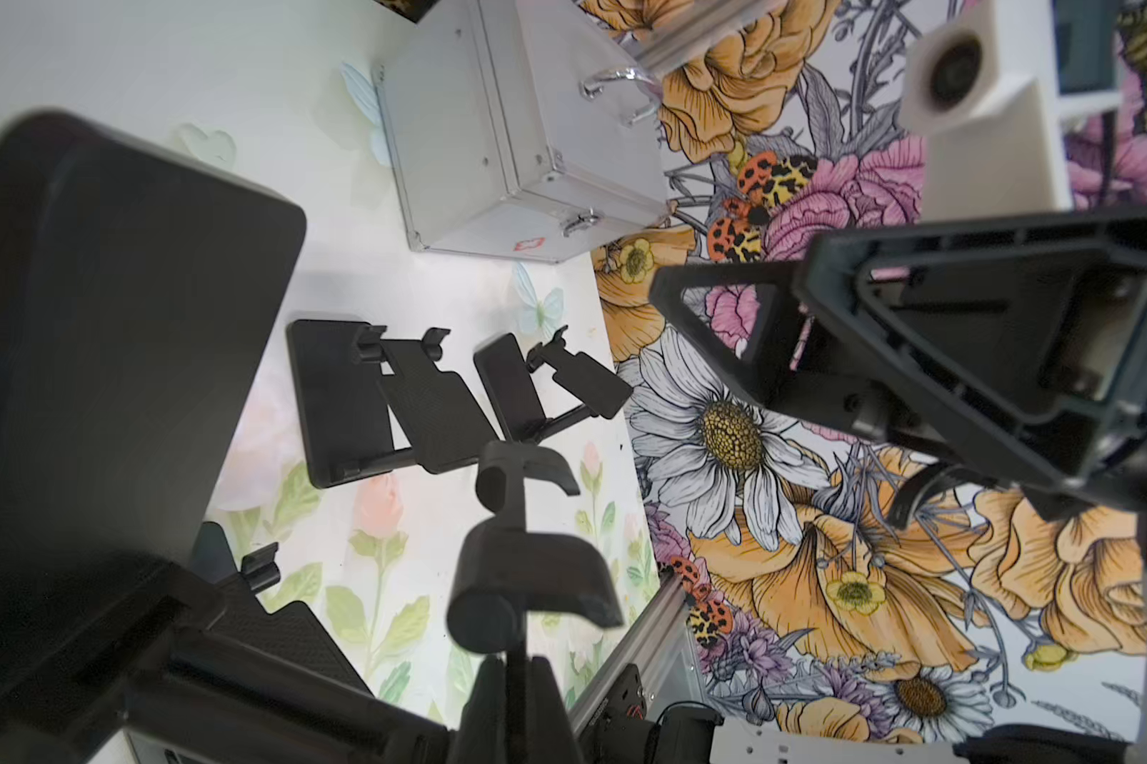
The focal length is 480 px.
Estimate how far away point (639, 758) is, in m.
0.488
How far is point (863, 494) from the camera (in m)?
0.647
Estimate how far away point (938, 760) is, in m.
0.349
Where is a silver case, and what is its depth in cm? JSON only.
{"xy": [516, 135], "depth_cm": 36.6}
